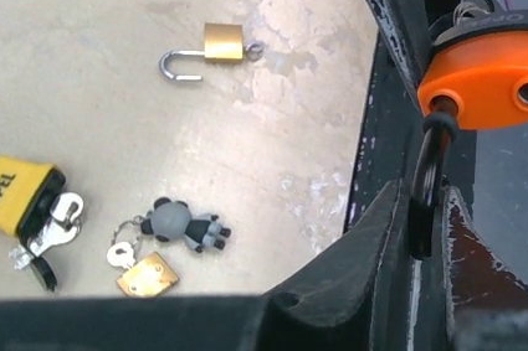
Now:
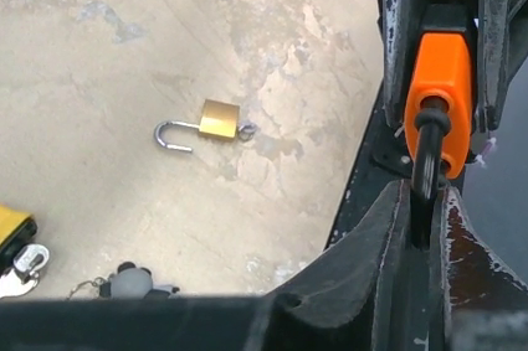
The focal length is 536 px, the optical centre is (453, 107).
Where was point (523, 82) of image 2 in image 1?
out of view
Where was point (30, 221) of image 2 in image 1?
[55, 172]
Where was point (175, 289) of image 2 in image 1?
[215, 217]
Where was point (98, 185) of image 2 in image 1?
[116, 127]
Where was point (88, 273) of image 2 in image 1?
[127, 213]
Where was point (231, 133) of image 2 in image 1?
[239, 54]
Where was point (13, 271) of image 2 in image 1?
[52, 221]
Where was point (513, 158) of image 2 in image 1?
out of view
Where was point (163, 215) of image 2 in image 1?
[187, 147]
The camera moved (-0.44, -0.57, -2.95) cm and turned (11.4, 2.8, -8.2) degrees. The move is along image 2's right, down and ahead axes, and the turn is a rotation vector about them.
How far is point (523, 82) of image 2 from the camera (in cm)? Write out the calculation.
In image 1: out of view, so can't triangulate
Depth by eye ≈ 78.2 cm
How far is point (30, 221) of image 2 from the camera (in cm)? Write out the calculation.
In image 1: (55, 172)
Lens distortion: too large to triangulate
Depth by eye ≈ 35.9 cm
